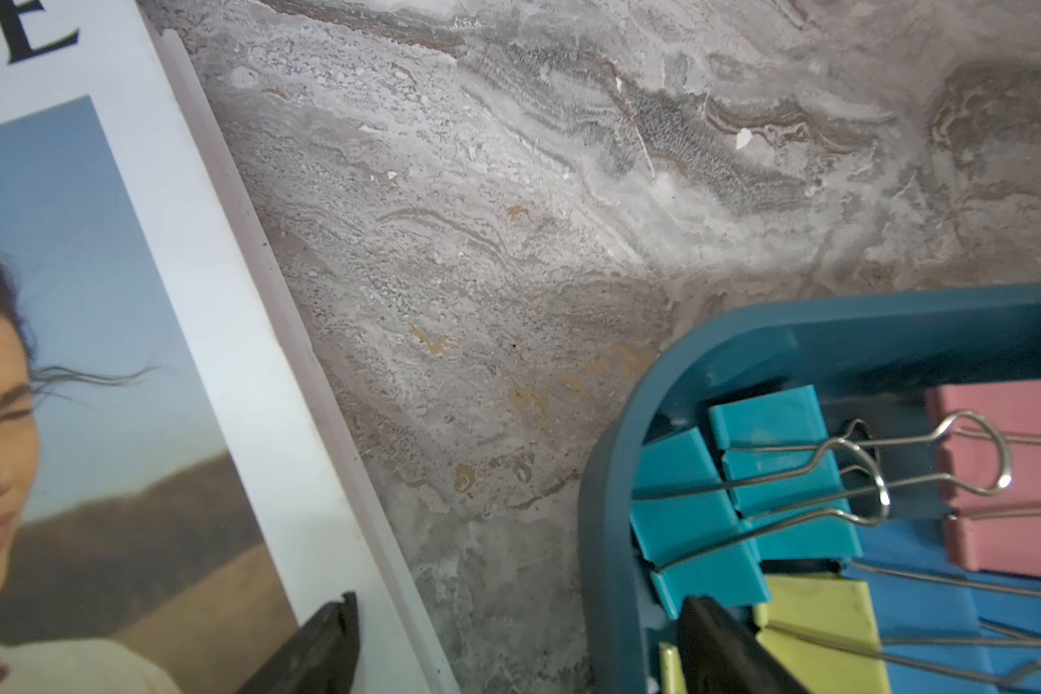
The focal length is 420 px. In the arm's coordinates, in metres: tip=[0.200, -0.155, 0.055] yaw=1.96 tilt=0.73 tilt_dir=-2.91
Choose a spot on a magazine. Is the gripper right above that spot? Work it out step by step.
Magazine: pixel (86, 314)
Spot straight below the gripper: (503, 564)
Gap right in the image ~ -0.103 m
Gap up in the image ~ 0.061 m
Image right, in the arm's axes = (cos(yaw), sin(yaw)) = (cos(1.96), sin(1.96)) = (-0.379, 0.925)
Image up, in the arm's axes = (-sin(yaw), cos(yaw)) = (-0.925, -0.379)
Move = gap right * image right + gap up * image up = -0.103 * (-0.379, 0.925) + 0.061 * (-0.925, -0.379) = (-0.017, -0.118) m
New position = tip + move = (0.200, -0.155) + (-0.017, -0.118) = (0.183, -0.273) m
Distance to move = sqrt((-0.017)**2 + (-0.118)**2) = 0.119 m
Lined up (within 0.02 m)? 0.119 >= 0.02, so no
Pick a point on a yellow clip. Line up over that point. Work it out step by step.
Yellow clip: pixel (821, 627)
Spot straight below the gripper: (503, 564)
Gap right in the image ~ 0.095 m
Gap up in the image ~ -0.016 m
Image right, in the arm's axes = (cos(yaw), sin(yaw)) = (cos(1.96), sin(1.96)) = (-0.379, 0.925)
Image up, in the arm's axes = (-sin(yaw), cos(yaw)) = (-0.925, -0.379)
Move = gap right * image right + gap up * image up = 0.095 * (-0.379, 0.925) + (-0.016) * (-0.925, -0.379) = (-0.021, 0.094) m
New position = tip + move = (0.200, -0.155) + (-0.021, 0.094) = (0.179, -0.061) m
Distance to move = sqrt((-0.021)**2 + 0.094**2) = 0.096 m
Lined up to begin with (within 0.02 m)? 0.096 >= 0.02, so no
